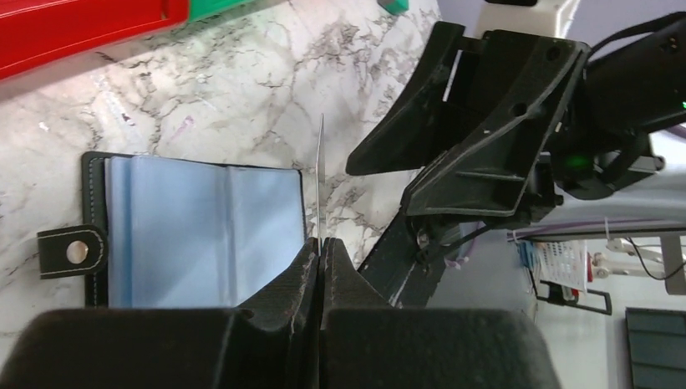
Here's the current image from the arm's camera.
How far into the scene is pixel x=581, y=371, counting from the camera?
231.1cm
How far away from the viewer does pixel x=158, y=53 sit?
22.6cm
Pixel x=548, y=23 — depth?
21.2cm
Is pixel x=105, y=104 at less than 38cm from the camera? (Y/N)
Y
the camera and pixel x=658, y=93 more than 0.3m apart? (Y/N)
N
